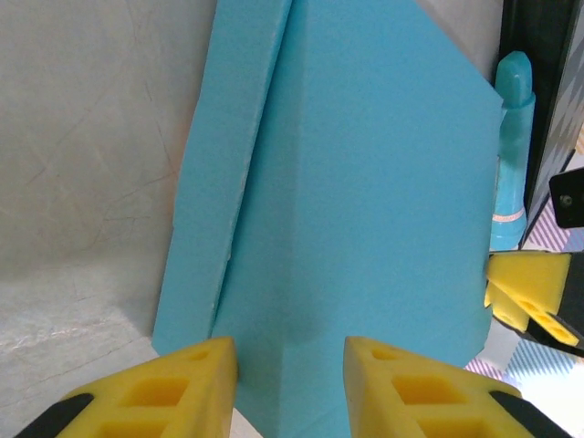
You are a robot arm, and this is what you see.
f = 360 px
Operator: Range to the box at column 365, row 182?
Robot: ~11.0 centimeters
Operator: Range to the spot at column 78, row 403?
Robot: ~6.1 centimeters
Operator: Range to the spot at column 220, row 333?
Robot: ~10.1 centimeters
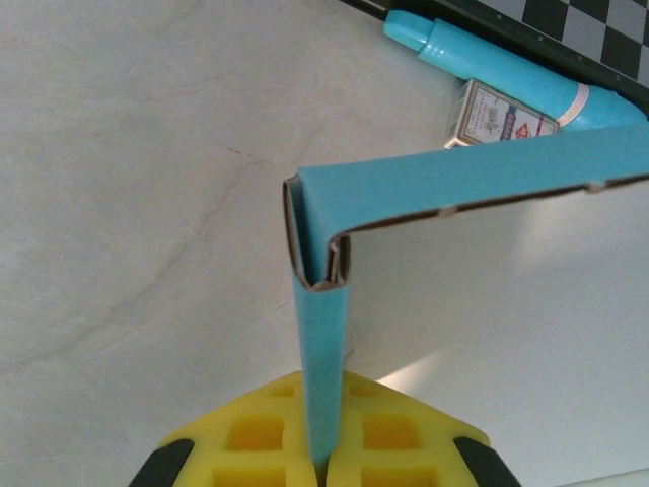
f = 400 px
Operator: Range to the spot at column 421, row 112?
Robot: ~33.0 centimeters
Operator: Range to the spot at column 121, row 323?
Robot: ~24.8 centimeters
Operator: Range to the spot at column 355, row 441?
Robot: ~6.3 centimeters
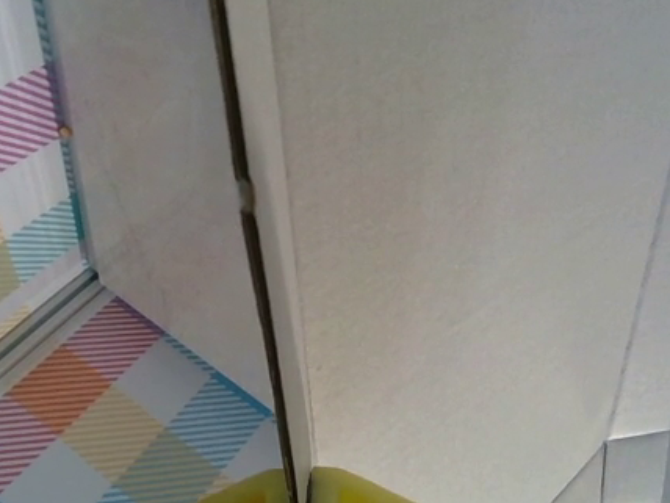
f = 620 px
Operator: Range to the spot at column 104, row 221?
Robot: ~64.1 centimeters
Operator: Range to the spot at column 141, row 231?
Robot: ~60.7 centimeters
Operator: Range to the spot at column 312, row 481?
Robot: ~8.4 centimeters
